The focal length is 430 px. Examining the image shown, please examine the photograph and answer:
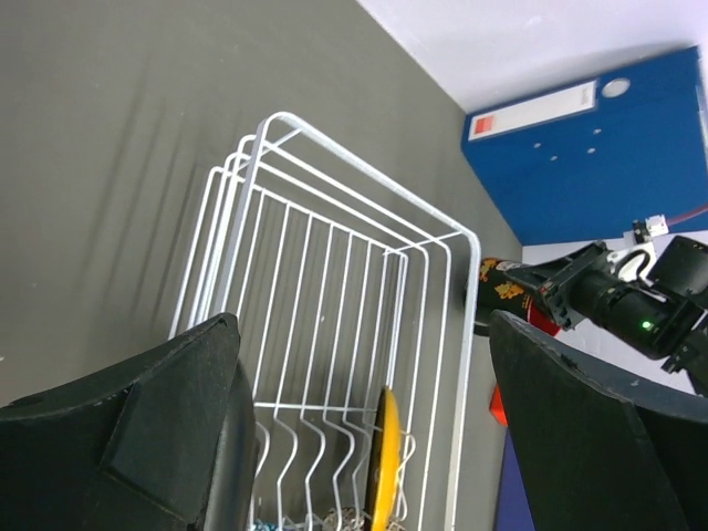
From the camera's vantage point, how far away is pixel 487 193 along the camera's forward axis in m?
0.79

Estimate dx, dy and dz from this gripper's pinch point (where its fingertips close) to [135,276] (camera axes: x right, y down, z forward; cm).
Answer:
(-17.5, -1.2, 18.4)

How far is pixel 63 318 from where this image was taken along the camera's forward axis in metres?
0.30

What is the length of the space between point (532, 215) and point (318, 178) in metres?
0.49

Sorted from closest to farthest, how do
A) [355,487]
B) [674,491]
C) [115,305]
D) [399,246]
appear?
1. [674,491]
2. [115,305]
3. [355,487]
4. [399,246]

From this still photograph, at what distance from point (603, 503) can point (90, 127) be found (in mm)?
370

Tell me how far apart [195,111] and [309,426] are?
32.3 cm

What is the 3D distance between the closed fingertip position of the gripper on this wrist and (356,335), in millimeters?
365

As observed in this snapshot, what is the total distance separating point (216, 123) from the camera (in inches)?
15.44

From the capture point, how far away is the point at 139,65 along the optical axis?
1.130 feet

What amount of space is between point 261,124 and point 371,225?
0.26m

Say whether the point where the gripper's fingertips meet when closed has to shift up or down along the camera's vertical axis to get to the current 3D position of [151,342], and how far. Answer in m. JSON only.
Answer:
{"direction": "down", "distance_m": 0.041}

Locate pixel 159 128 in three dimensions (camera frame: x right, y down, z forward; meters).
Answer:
(-0.165, -0.113, 0.353)

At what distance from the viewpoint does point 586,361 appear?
0.322 ft

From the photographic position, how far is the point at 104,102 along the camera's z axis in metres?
0.32

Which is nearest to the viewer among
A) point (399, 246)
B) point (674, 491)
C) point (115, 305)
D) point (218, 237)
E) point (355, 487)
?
point (674, 491)

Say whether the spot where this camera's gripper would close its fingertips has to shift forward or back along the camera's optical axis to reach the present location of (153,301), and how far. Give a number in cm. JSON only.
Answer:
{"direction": "forward", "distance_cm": 19.3}

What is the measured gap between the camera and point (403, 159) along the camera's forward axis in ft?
1.97

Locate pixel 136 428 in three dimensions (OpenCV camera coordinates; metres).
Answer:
(-0.044, 0.032, 0.084)

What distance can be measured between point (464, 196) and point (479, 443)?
410 mm

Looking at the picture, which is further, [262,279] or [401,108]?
[401,108]

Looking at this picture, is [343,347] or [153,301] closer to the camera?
[153,301]

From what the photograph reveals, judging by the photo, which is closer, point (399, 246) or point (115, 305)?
point (115, 305)

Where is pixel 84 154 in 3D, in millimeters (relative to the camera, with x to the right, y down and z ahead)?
(-201, -82, 312)

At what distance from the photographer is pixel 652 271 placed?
439 mm

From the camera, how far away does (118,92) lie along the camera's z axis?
33.2 centimetres

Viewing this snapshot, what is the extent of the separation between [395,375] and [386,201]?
0.23 m
